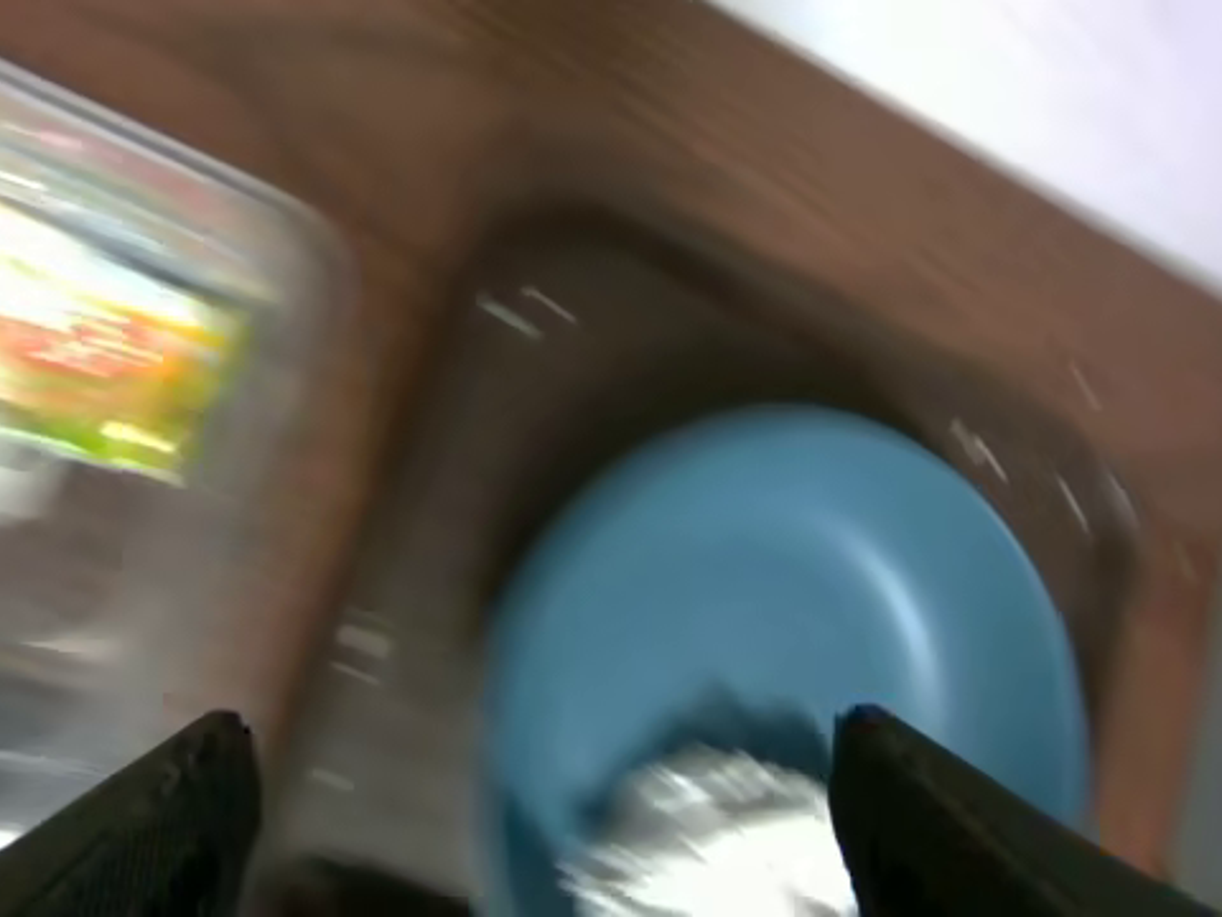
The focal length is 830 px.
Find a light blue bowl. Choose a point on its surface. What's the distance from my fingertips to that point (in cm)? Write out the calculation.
Where the fingertips would meet: pixel (527, 752), depth ~ 9.5 cm
Light blue bowl: pixel (780, 574), depth ~ 29.1 cm
Ahead = object depth - fingertip depth = 29.1 - 9.5 = 19.6 cm
Right of the fingertips ~ 8.7 cm
Down from the fingertips ~ 0.7 cm
Straight-line distance = sqrt(ahead**2 + right**2 + down**2) = sqrt(19.6**2 + 8.7**2 + 0.7**2) = 21.5 cm
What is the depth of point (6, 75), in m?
0.235
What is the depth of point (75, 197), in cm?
23.8
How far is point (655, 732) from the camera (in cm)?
27.6
